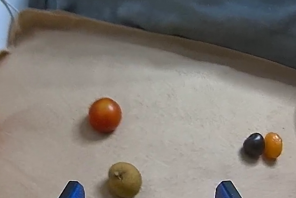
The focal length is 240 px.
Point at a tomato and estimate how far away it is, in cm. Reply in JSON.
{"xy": [105, 114], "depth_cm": 20.8}
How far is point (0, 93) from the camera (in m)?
0.223
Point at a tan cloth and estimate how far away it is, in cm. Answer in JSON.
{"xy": [194, 81], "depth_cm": 29.9}
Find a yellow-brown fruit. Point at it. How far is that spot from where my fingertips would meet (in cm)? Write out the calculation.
Where the fingertips would meet: at (149, 184), depth ≈ 13.1 cm
Yellow-brown fruit: at (124, 184), depth ≈ 16.7 cm
Ahead = object depth − fingertip depth = 16.7 − 13.1 = 3.6 cm
Right of the fingertips ≈ -1.8 cm
Down from the fingertips ≈ 1.0 cm
Straight-line distance = √(ahead² + right² + down²) = √(3.6² + (-1.8)² + 1.0²) = 4.1 cm
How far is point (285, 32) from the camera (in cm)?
30.7
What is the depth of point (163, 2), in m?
0.304
